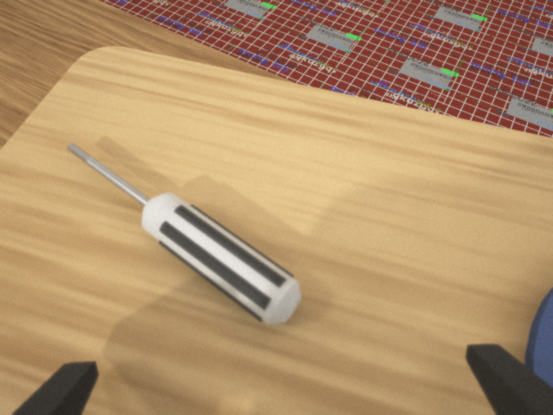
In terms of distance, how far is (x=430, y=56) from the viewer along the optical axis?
1.164 meters

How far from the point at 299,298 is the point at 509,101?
4.003 ft

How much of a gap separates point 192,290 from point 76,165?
63 mm

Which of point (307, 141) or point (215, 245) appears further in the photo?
point (307, 141)

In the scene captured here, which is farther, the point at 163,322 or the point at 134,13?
the point at 134,13

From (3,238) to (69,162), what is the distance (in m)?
0.031

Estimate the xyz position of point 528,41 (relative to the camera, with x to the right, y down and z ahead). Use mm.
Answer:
(812, -536, 1208)

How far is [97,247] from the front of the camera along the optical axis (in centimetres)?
11.3

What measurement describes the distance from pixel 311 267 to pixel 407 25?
1357 mm

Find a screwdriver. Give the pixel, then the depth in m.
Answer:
(212, 251), 0.098 m

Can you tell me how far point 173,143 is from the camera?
0.134 meters

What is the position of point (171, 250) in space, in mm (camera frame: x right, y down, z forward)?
(-29, 12, 105)

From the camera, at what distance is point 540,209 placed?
0.400ft

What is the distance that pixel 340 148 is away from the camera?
0.134 meters

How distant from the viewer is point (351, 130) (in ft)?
0.453

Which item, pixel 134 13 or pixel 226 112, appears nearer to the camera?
pixel 226 112

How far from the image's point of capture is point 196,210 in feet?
0.356

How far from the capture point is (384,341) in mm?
101
